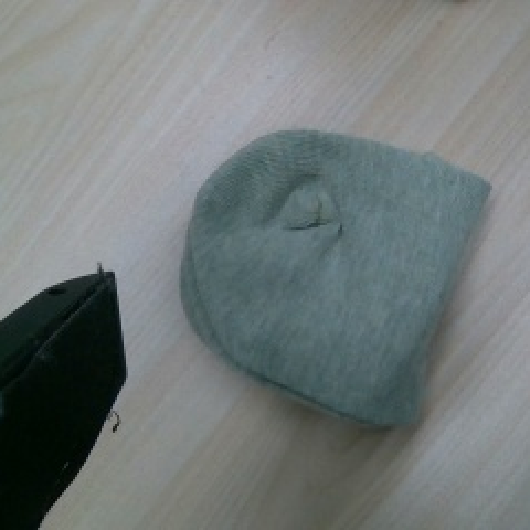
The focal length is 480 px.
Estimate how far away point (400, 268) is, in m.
0.14
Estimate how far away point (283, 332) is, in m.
0.14
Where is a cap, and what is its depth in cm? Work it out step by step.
Pixel: (330, 270)
Opposite edges: (190, 220), (447, 306)
Span in pixels = sqrt((447 - 190)**2 + (306 - 220)**2) = 271 px
Actual span ~ 8.1 cm
Distance = focal length * actual span / span in pixels = 480 * 8.1 / 271 = 14.3 cm
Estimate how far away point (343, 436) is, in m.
0.16
